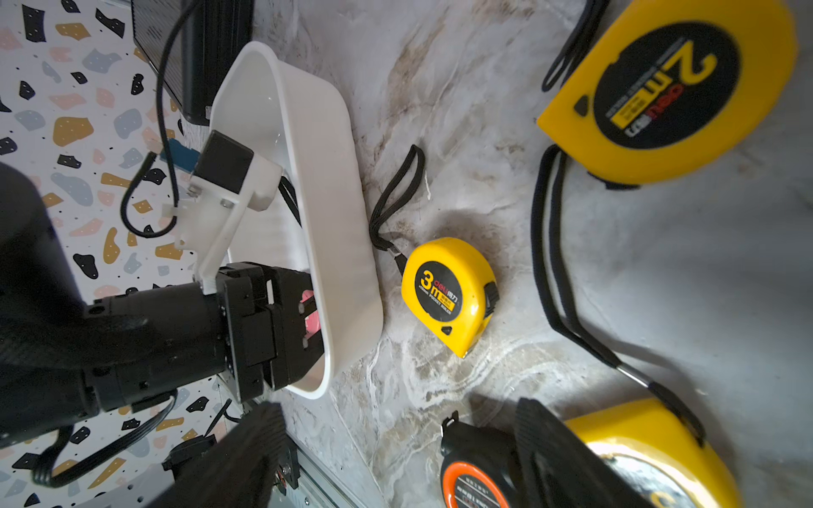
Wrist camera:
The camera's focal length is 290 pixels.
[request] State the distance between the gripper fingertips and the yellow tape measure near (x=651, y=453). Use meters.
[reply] 0.099 m.
